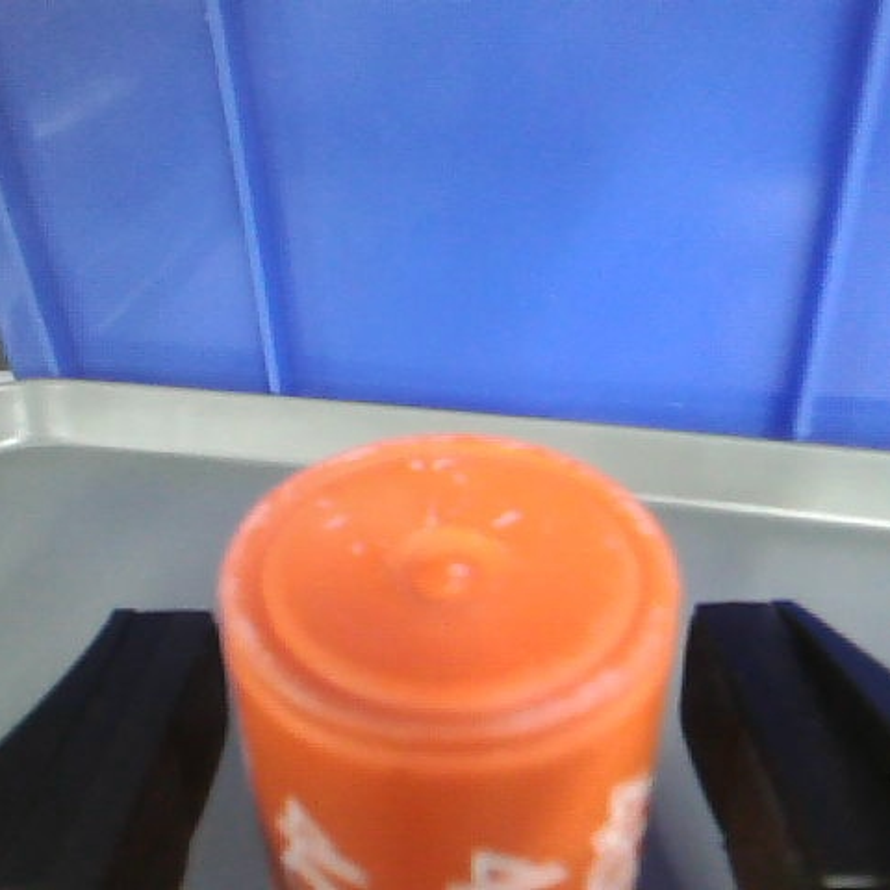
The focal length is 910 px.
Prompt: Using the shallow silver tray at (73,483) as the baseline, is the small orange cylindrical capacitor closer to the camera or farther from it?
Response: closer

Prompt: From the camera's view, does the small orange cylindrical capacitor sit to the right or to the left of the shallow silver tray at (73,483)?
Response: right

